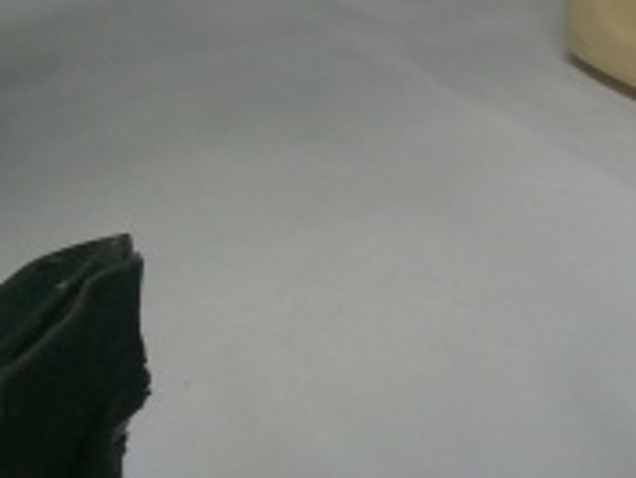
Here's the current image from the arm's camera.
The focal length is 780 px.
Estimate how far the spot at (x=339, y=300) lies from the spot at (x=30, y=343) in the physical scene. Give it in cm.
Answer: about 16.4 cm
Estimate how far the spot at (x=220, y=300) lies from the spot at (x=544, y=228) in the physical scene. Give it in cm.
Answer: about 10.5 cm
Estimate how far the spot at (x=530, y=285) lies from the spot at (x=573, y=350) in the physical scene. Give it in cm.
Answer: about 2.6 cm
